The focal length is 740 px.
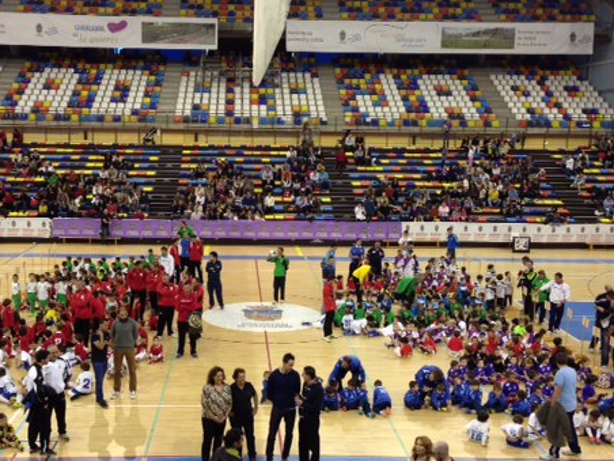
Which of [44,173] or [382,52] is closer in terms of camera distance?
[44,173]

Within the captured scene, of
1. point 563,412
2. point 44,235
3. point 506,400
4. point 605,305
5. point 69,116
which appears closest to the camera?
point 563,412

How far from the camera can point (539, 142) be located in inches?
1712

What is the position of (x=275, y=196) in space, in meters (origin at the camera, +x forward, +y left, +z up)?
(34.72, 1.51, 1.60)

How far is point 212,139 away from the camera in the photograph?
41.6 m

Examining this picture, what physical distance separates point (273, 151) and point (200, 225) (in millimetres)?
9034

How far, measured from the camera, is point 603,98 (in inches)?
1841

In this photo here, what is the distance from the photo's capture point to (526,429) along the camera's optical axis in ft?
39.5

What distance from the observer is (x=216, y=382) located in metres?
9.38

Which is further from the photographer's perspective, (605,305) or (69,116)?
(69,116)

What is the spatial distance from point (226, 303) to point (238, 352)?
4761mm

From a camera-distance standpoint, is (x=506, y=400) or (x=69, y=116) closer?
(x=506, y=400)

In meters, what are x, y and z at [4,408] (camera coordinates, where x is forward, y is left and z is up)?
(12.62, 5.29, -3.12)

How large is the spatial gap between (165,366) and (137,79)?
32.9 meters

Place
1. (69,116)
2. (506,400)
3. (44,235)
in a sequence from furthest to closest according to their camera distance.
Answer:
(69,116)
(44,235)
(506,400)

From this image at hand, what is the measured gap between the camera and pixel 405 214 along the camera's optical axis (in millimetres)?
32869

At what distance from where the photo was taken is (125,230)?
99.2 ft

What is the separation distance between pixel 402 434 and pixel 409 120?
32398 mm

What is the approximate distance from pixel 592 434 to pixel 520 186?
989 inches

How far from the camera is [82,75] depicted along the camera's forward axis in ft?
146

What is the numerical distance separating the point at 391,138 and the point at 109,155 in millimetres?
16218

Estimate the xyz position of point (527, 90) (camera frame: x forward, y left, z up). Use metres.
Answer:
(46.40, -13.53, 8.61)

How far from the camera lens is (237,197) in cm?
3329
